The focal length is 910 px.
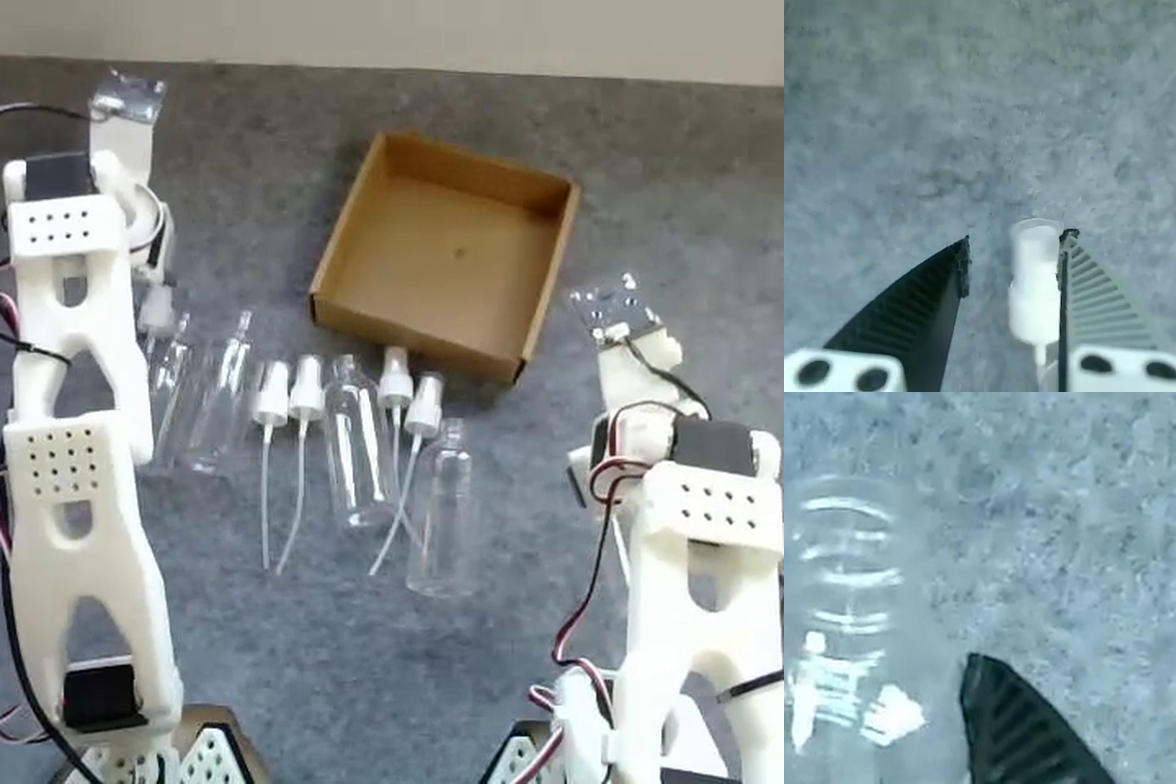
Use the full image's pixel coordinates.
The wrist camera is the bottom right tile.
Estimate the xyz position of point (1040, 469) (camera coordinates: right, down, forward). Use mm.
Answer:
(12, -24, 185)

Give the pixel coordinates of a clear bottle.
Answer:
(839,711)

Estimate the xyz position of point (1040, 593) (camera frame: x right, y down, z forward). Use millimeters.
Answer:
(12, 1, 191)

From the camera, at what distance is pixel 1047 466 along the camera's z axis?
7.30 inches

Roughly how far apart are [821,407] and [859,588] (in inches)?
1.40

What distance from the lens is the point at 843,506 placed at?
0.575 ft

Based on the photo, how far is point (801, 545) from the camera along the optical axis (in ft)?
0.57

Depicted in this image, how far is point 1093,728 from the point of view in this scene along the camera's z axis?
0.662ft

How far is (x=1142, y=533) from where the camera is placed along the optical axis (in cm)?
19.4

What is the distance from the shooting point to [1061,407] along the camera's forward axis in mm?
183

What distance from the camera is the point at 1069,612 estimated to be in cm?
19.4

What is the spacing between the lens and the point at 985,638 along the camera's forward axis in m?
0.19

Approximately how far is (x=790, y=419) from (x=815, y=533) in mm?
22
